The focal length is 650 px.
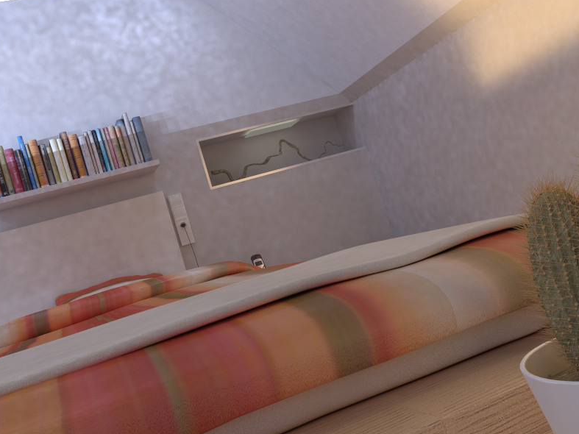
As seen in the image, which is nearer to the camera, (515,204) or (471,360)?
(471,360)

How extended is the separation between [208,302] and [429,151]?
271cm

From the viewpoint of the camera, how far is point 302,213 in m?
3.87

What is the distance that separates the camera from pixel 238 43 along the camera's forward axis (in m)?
3.87

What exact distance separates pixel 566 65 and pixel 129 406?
234 cm

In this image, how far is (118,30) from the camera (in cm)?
364

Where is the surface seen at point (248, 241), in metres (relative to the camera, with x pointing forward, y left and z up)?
(3.74, 0.24, -0.14)

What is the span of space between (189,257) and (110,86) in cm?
104

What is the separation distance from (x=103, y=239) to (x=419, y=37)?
6.18ft

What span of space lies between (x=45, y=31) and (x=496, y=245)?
326 cm

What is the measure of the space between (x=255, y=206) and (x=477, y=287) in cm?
304

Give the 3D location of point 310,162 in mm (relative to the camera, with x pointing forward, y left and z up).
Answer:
(3923, -127, 328)

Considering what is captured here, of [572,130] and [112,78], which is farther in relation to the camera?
[112,78]

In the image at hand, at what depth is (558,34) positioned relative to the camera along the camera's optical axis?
2489 mm

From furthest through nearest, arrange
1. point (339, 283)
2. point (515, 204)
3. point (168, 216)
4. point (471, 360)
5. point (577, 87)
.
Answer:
1. point (168, 216)
2. point (515, 204)
3. point (577, 87)
4. point (339, 283)
5. point (471, 360)

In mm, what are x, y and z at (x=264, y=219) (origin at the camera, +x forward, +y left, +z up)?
(3784, 146, -15)

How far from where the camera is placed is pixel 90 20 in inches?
142

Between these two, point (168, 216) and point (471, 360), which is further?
point (168, 216)

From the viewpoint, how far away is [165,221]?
11.5 feet

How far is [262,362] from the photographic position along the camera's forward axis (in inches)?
26.6

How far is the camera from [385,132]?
3807mm

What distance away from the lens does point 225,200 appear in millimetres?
3723

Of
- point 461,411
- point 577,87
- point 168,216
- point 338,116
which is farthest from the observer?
point 338,116
